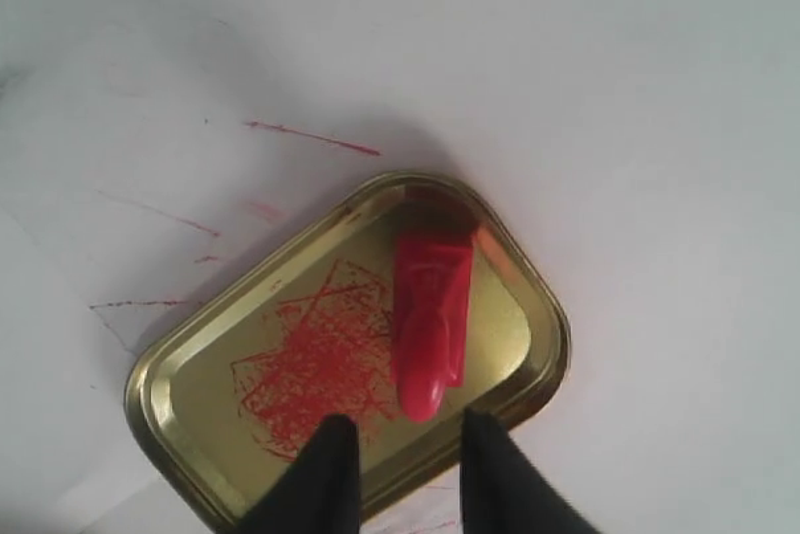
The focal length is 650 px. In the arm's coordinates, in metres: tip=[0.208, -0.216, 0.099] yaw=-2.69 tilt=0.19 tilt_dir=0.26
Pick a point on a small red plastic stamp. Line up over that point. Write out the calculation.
Small red plastic stamp: pixel (433, 264)
Spot straight below the gripper: (434, 378)
Offset right in the image ≈ -0.005 m
Offset up in the image ≈ 0.020 m
Image right, in the arm's axes = (cos(yaw), sin(yaw)) = (cos(-2.69), sin(-2.69)) = (-0.900, -0.436)
Image up, in the arm's axes = (-sin(yaw), cos(yaw)) = (0.436, -0.900)
Move = offset right × image right + offset up × image up = -0.005 × (-0.900, -0.436) + 0.020 × (0.436, -0.900) = (0.013, -0.016) m
Target = tip + move = (0.208, -0.216) + (0.013, -0.016) = (0.221, -0.232) m
Length of the move = √(0.013² + (-0.016)²) = 0.021 m
Lined up to begin with (within 0.02 m)? 0.021 ≥ 0.02, so no
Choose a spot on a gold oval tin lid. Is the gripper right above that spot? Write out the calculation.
Gold oval tin lid: pixel (227, 396)
Spot straight below the gripper: (434, 378)
Offset right in the image ≈ -0.073 m
Offset up in the image ≈ -0.033 m
Image right, in the arm's axes = (cos(yaw), sin(yaw)) = (cos(-2.69), sin(-2.69)) = (-0.900, -0.436)
Image up, in the arm's axes = (-sin(yaw), cos(yaw)) = (0.436, -0.900)
Move = offset right × image right + offset up × image up = -0.073 × (-0.900, -0.436) + (-0.033) × (0.436, -0.900) = (0.051, 0.062) m
Target = tip + move = (0.208, -0.216) + (0.051, 0.062) = (0.259, -0.154) m
Length of the move = √(0.051² + 0.062²) = 0.080 m
Lined up (within 0.02 m)? 0.080 ≥ 0.02, so no
